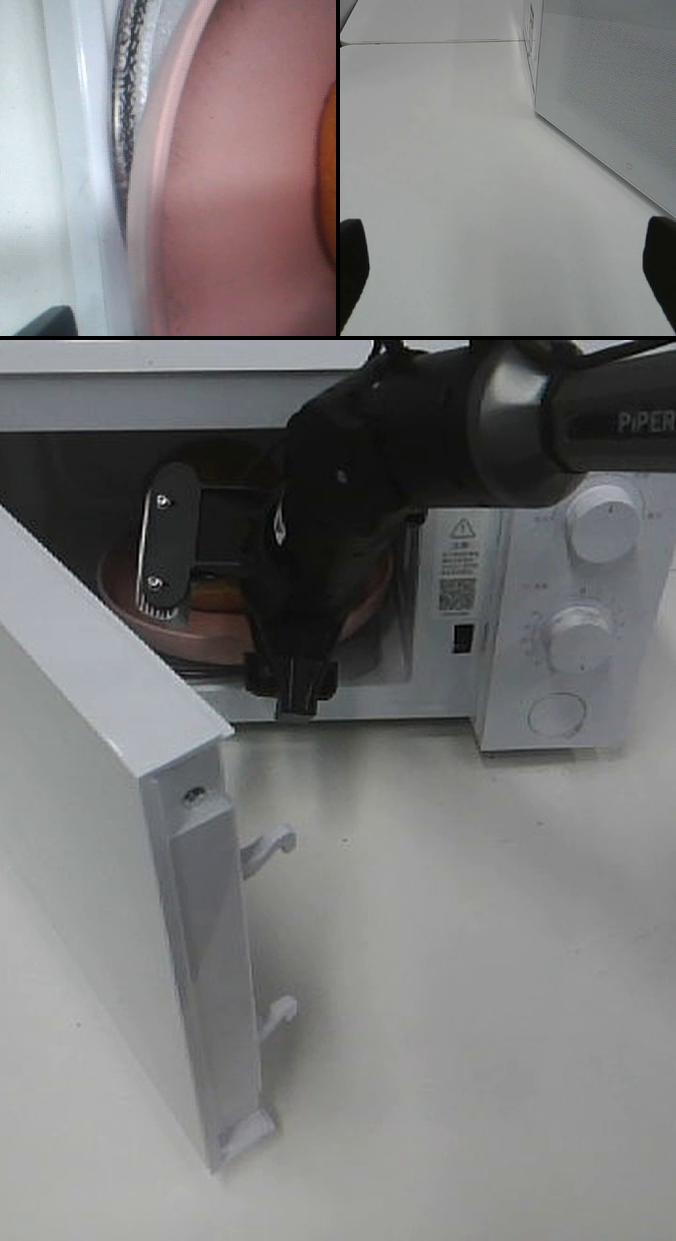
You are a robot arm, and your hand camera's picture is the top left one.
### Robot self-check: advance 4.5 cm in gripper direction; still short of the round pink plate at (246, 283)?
No

